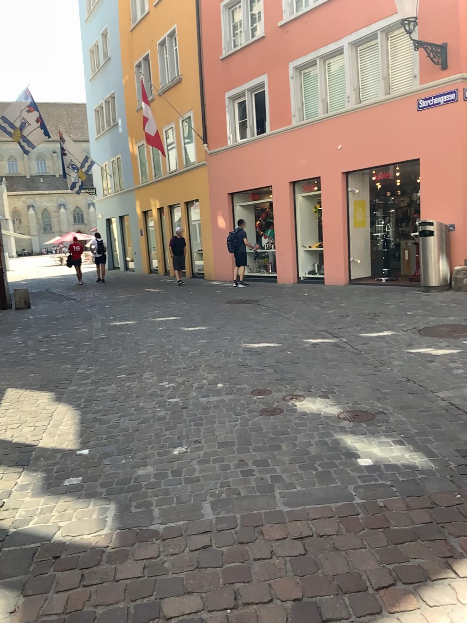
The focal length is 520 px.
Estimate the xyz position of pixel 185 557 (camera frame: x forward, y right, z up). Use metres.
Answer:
(2.12, -0.20, -1.01)

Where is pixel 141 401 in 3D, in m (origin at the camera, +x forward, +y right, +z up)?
(4.27, -0.77, -0.75)

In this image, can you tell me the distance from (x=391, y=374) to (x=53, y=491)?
291cm

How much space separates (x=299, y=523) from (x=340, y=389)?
1.97 meters

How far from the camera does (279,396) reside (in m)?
4.12

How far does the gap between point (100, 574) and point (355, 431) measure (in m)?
1.83

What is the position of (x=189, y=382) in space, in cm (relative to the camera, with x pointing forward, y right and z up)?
(476, -41, -66)

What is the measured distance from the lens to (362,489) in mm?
2578

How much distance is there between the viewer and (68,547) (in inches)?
89.7

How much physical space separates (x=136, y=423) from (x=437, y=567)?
2322 mm

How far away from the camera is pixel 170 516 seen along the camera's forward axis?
8.02ft

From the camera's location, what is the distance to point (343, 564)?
199 centimetres

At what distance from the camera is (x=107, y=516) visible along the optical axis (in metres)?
2.50

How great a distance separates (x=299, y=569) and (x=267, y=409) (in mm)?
1893

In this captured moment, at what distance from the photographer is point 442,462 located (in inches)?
112

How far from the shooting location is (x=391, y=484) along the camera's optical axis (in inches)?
103

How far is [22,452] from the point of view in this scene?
3412mm
